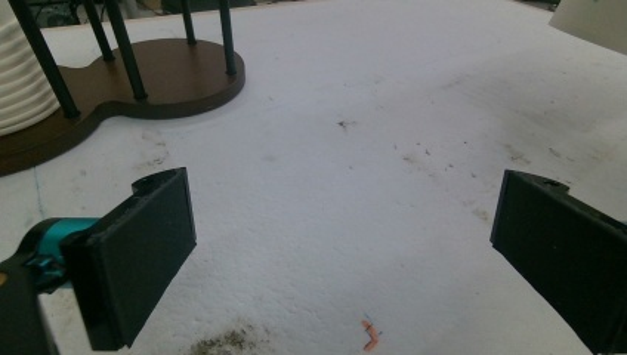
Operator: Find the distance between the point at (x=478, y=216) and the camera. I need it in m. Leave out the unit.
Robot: 0.17
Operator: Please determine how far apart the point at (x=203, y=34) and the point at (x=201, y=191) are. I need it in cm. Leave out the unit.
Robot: 21
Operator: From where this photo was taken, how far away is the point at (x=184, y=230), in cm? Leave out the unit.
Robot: 9
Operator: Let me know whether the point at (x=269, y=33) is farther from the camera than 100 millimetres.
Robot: Yes
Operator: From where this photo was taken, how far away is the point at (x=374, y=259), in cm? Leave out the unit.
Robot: 14
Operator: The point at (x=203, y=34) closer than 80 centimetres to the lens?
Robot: Yes
